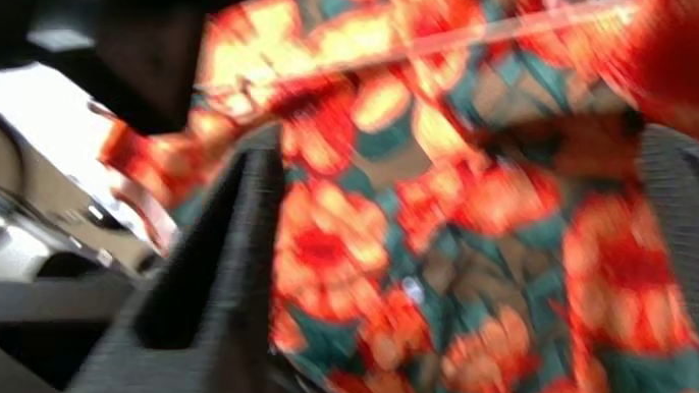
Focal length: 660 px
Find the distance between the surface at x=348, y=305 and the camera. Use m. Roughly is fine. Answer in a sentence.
Along the camera's viewing axis, the surface at x=348, y=305 is 0.47 m out.

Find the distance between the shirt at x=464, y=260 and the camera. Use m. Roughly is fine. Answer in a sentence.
Along the camera's viewing axis, the shirt at x=464, y=260 is 0.43 m out.

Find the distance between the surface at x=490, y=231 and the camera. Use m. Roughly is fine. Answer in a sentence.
Along the camera's viewing axis, the surface at x=490, y=231 is 0.42 m out.

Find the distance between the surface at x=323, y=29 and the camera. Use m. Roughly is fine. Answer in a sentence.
Along the camera's viewing axis, the surface at x=323, y=29 is 0.45 m out.

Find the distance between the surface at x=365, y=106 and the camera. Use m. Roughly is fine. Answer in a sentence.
Along the camera's viewing axis, the surface at x=365, y=106 is 0.45 m out.

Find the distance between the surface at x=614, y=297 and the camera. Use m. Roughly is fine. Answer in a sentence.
Along the camera's viewing axis, the surface at x=614, y=297 is 0.40 m out.

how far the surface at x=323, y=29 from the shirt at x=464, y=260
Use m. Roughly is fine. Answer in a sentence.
The segment joining the surface at x=323, y=29 and the shirt at x=464, y=260 has a length of 0.18 m.

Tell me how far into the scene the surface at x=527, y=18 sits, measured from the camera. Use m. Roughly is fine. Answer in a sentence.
Measured from the camera, the surface at x=527, y=18 is 0.40 m away.

